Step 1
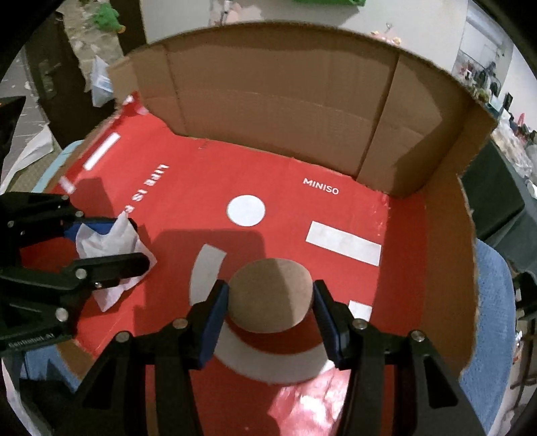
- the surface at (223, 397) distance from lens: 0.103 m
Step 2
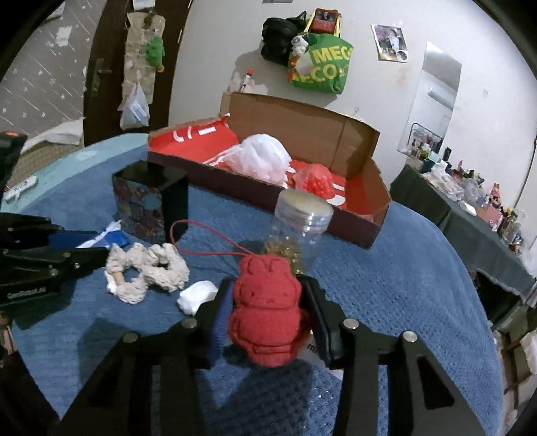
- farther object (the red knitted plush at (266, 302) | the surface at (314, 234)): The surface at (314, 234)
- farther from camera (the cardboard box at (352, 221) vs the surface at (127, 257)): The cardboard box at (352, 221)
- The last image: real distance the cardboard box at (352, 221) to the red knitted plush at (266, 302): 0.165 m
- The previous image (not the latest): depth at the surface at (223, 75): 0.146 m
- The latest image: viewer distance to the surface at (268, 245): 0.154 m
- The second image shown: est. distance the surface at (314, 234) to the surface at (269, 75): 1.362 m
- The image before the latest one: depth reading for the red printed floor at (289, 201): 0.180 m
